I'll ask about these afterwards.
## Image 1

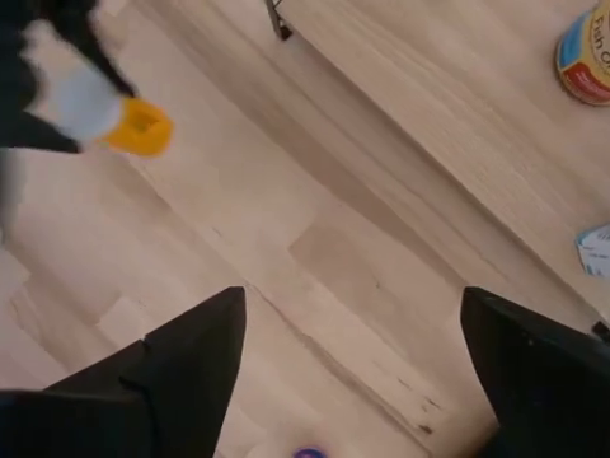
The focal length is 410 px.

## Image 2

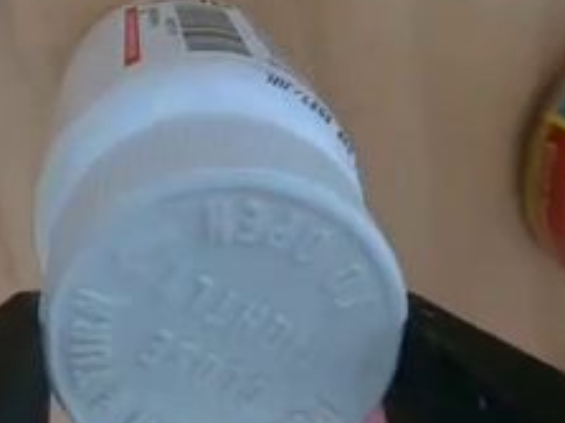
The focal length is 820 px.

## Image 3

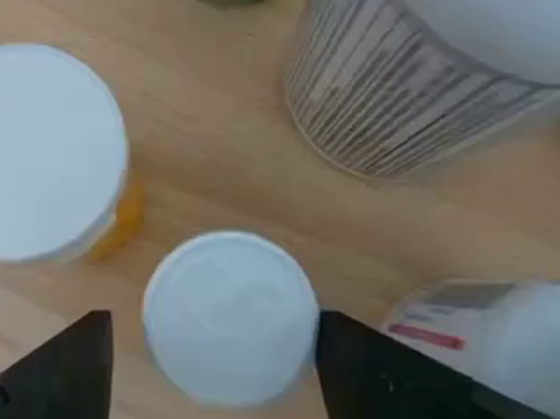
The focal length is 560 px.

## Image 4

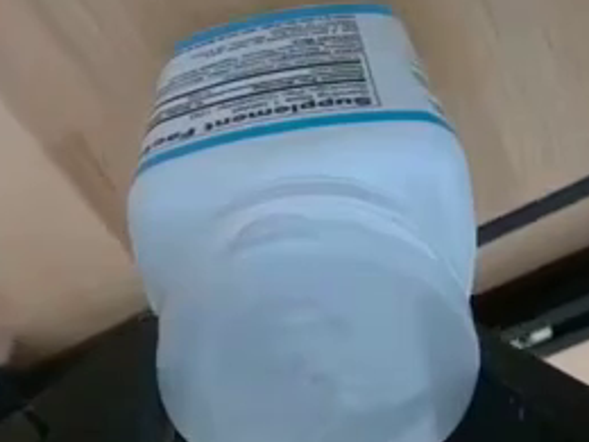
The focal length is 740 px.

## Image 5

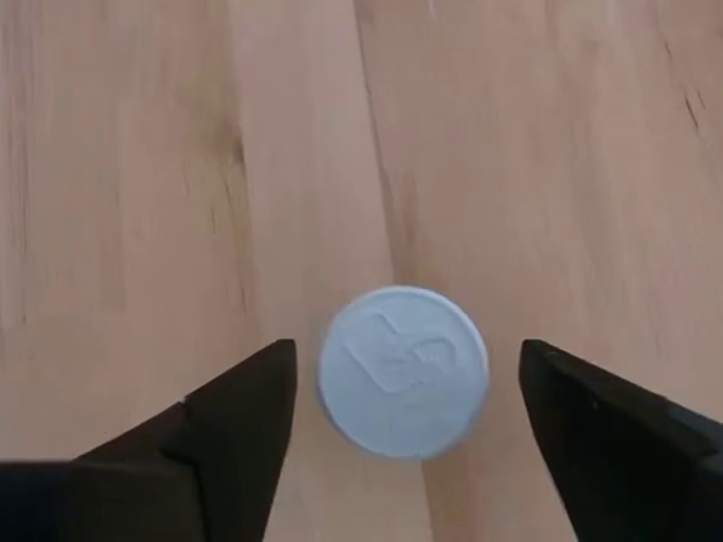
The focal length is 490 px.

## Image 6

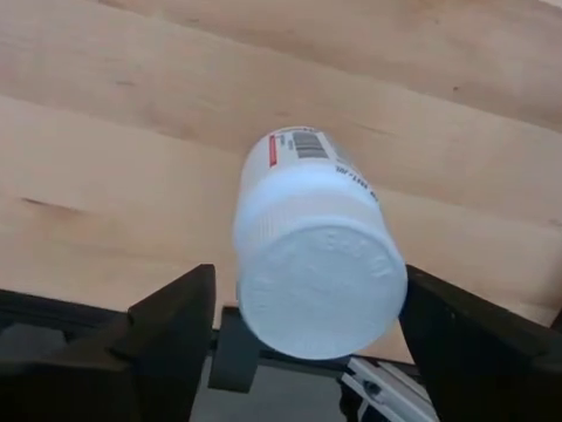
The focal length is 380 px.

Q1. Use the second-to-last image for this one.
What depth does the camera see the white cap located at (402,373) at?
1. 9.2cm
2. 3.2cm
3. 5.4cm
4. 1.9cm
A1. 1

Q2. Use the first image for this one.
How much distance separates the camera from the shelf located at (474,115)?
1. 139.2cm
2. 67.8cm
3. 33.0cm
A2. 3

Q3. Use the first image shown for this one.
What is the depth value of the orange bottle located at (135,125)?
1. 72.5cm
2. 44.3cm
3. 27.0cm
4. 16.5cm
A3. 3

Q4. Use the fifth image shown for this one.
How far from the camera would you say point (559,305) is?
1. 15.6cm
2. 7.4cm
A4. 1

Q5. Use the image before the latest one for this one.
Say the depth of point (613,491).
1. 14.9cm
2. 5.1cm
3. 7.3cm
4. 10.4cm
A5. 3

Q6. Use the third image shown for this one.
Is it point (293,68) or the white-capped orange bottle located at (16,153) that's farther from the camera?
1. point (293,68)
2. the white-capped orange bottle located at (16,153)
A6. 1

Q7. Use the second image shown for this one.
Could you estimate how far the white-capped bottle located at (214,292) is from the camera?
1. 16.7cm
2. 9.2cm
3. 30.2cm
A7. 2

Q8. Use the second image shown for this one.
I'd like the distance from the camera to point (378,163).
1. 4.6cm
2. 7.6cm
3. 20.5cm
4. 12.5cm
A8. 3

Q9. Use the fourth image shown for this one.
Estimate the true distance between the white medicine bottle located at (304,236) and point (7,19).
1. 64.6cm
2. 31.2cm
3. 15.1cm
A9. 3

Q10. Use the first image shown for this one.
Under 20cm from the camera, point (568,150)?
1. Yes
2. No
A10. 2

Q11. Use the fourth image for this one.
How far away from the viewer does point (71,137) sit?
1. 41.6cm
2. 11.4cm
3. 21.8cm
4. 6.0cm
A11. 3

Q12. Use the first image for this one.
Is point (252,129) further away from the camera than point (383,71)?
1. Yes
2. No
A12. 1

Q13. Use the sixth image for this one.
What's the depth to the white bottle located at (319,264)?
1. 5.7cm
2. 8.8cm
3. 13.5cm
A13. 2

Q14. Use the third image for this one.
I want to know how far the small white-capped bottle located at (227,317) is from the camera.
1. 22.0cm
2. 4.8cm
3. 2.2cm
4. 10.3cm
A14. 4

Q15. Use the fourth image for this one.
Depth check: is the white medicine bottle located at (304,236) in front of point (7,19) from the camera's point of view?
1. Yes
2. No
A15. 1

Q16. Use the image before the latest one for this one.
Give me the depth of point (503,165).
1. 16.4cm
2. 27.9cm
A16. 1

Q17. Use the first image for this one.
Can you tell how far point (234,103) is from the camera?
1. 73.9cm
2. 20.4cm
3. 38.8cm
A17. 3

